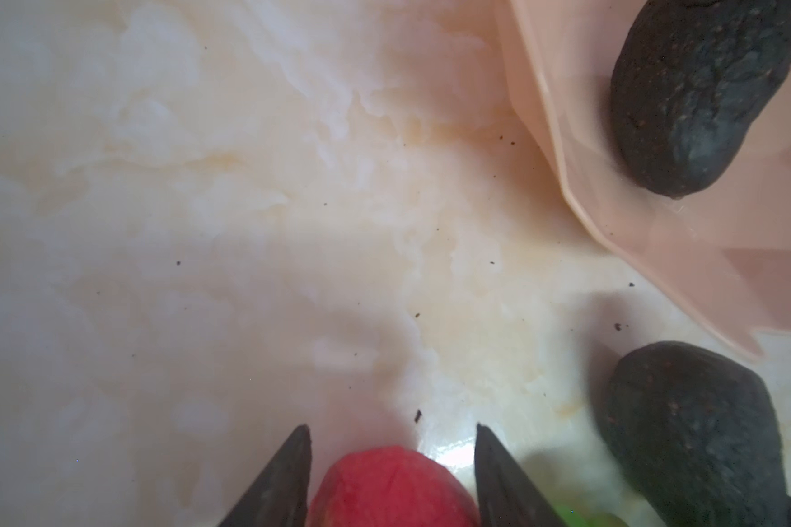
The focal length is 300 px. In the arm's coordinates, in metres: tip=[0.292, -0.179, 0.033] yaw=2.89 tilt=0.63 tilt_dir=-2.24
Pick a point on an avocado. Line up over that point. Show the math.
Avocado: pixel (707, 55)
Where the gripper would land: (369, 416)
Gap right in the picture ≈ 0.117 m
Gap up in the picture ≈ 0.126 m
Picture right, in the arm's axes = (cos(yaw), sin(yaw)) = (cos(2.89), sin(2.89)) = (-0.969, 0.249)
Picture up, in the arm's axes = (-sin(yaw), cos(yaw)) = (-0.249, -0.969)
Move = gap right * picture right + gap up * picture up = 0.117 * (-0.969, 0.249) + 0.126 * (-0.249, -0.969) = (-0.145, -0.093) m
New position = tip + move = (0.292, -0.179) + (-0.145, -0.093) = (0.147, -0.272) m
Distance to move = sqrt((-0.145)^2 + (-0.093)^2) = 0.172 m
Already lined up (within 0.02 m)? 0.172 >= 0.02, so no
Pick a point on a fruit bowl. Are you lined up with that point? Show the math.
Fruit bowl: pixel (734, 247)
Where the gripper would land: (369, 416)
Gap right in the picture ≈ 0.166 m
Gap up in the picture ≈ 0.064 m
Picture right, in the arm's axes = (cos(yaw), sin(yaw)) = (cos(2.89), sin(2.89)) = (-0.969, 0.249)
Picture up, in the arm's axes = (-sin(yaw), cos(yaw)) = (-0.249, -0.969)
Move = gap right * picture right + gap up * picture up = 0.166 * (-0.969, 0.249) + 0.064 * (-0.249, -0.969) = (-0.177, -0.021) m
New position = tip + move = (0.292, -0.179) + (-0.177, -0.021) = (0.115, -0.200) m
Distance to move = sqrt((-0.177)^2 + (-0.021)^2) = 0.178 m
Lined up (within 0.02 m)? 0.178 >= 0.02, so no
